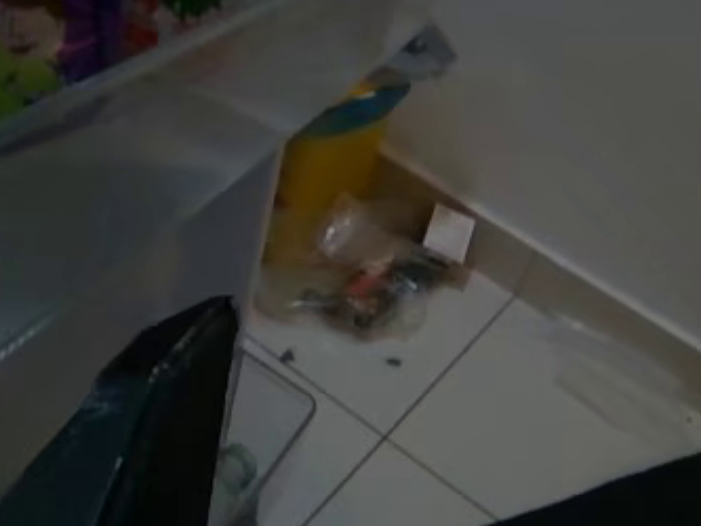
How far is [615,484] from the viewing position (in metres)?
1.026

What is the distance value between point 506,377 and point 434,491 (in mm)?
207

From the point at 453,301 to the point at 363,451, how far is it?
28.6cm

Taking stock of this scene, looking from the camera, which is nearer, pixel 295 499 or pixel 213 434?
pixel 213 434

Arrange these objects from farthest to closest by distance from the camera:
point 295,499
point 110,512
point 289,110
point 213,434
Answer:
point 295,499 > point 289,110 > point 213,434 > point 110,512

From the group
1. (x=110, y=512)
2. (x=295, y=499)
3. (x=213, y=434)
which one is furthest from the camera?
(x=295, y=499)

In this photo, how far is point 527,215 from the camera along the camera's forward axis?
3.815ft

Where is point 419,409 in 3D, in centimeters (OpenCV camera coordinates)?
(8.6, 17.9, 104.3)

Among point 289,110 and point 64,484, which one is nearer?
point 64,484

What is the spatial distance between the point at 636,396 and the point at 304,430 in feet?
1.520

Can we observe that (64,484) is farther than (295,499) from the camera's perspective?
No

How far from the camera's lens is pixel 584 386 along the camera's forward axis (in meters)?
1.127

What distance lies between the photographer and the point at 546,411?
1.084 meters

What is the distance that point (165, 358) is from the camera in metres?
0.093

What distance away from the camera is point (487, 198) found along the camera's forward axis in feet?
3.876

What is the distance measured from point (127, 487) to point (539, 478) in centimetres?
99.7

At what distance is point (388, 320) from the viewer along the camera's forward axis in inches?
43.74

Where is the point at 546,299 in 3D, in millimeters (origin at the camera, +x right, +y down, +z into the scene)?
(280, 53, 1196)

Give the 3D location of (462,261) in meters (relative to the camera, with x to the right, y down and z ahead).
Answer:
(0.154, -0.001, 1.162)

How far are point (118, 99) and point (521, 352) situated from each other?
1011 millimetres

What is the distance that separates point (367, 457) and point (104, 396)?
920 mm

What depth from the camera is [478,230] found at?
1.203m

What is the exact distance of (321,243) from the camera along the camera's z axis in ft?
3.515
